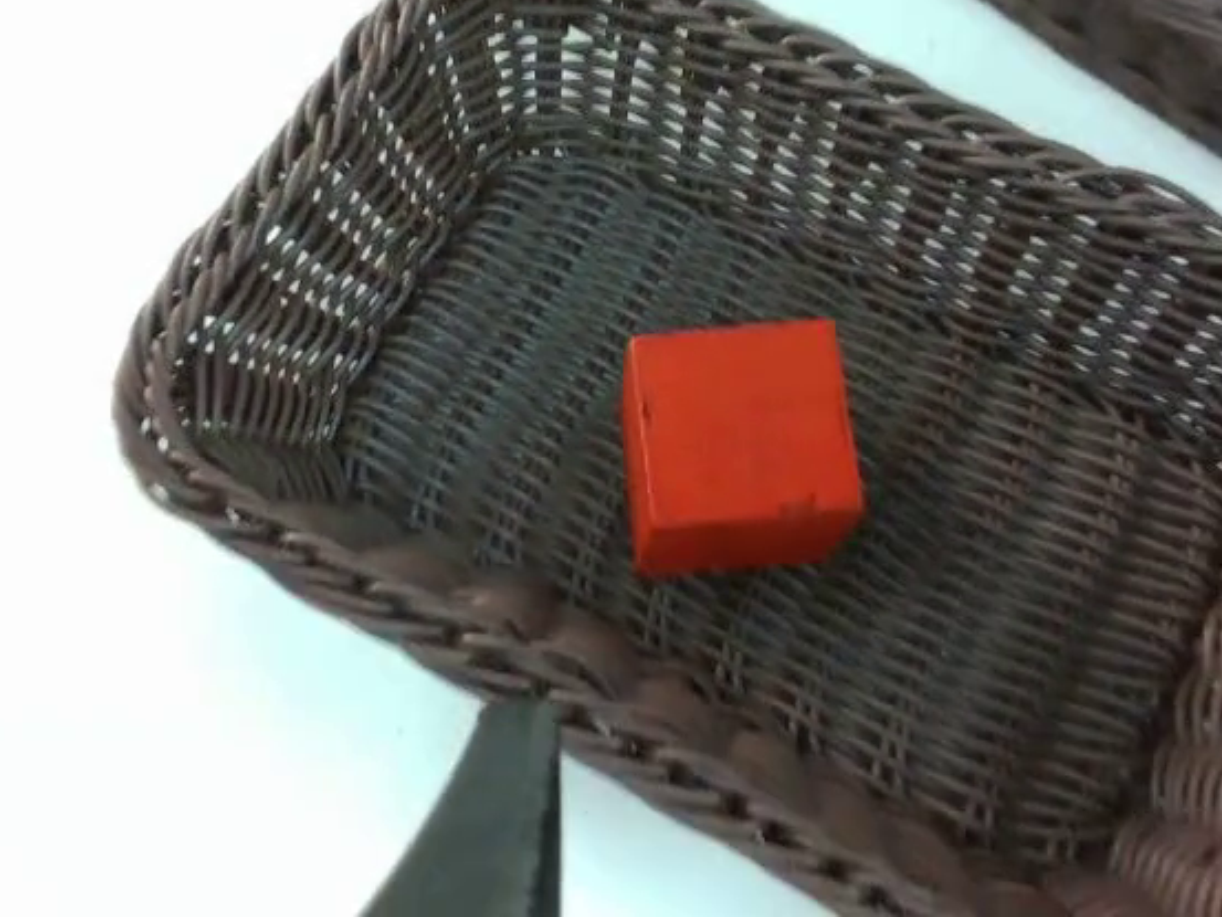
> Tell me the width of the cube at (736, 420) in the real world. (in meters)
About 0.053 m across.
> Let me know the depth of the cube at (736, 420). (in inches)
About 12.2 in.
